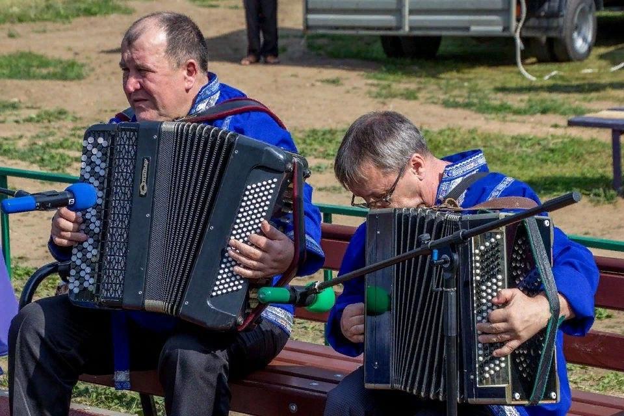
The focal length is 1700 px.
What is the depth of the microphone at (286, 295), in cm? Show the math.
Edge pixels: (257, 296), (335, 296)
Physical size across the line of sight ≈ 19.9 cm
Apparent size = 335 - 257 = 78 px
Distance from the camera = focal length × physical size / apparent size = 1700 × 19.9 / 78 = 433.7 cm
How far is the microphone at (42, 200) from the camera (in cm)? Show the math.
Edge pixels: (0, 202), (97, 199)
Physical size across the line of sight ≈ 28.0 cm
Apparent size = √((97 - 0)² + (202 - 199)²) = 97 px
Distance from the camera = focal length × physical size / apparent size = 1700 × 28.0 / 97 = 490.7 cm
